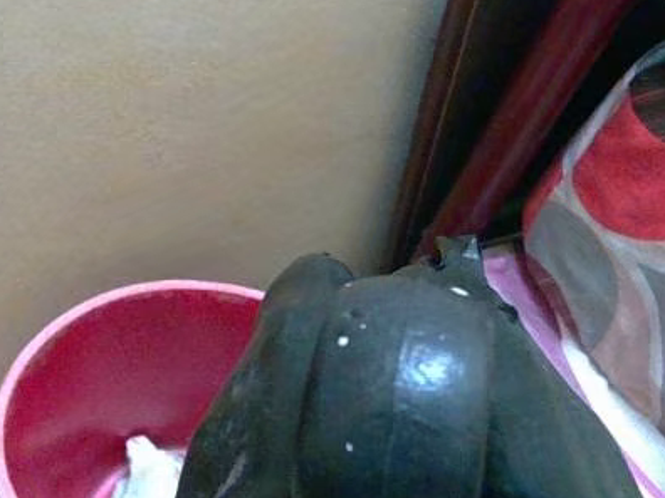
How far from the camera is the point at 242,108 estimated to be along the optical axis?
54.8 cm

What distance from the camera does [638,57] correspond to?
1.647ft

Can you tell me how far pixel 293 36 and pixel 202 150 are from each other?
0.12 metres

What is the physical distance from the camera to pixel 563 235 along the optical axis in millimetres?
553

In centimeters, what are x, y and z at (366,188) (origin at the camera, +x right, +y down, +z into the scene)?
(3.6, -6.2, 70.3)

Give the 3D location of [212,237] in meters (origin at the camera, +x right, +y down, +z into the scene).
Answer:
(-0.115, -0.011, 0.655)

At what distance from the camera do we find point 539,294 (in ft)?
1.95

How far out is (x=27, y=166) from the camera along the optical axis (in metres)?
0.50

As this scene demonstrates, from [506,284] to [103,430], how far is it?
407 millimetres

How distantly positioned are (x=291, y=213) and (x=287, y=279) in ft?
1.97

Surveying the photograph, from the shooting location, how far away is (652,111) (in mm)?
471

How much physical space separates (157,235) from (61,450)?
21.0cm

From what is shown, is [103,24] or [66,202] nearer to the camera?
[103,24]

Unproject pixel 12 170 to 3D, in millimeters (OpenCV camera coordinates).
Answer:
(-236, -58, 501)

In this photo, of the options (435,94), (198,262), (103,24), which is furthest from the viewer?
(198,262)

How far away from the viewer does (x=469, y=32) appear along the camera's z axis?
0.53m

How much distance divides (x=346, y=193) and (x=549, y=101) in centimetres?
24.0

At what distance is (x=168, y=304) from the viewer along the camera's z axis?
60.2 cm

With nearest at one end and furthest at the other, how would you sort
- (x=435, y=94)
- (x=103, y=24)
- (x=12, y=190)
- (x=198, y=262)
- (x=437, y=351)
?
(x=437, y=351), (x=103, y=24), (x=12, y=190), (x=435, y=94), (x=198, y=262)

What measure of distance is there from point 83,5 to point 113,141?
0.380ft

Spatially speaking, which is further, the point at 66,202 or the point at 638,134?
the point at 66,202

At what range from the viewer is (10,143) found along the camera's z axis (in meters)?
0.48

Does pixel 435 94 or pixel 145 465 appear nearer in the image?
pixel 435 94
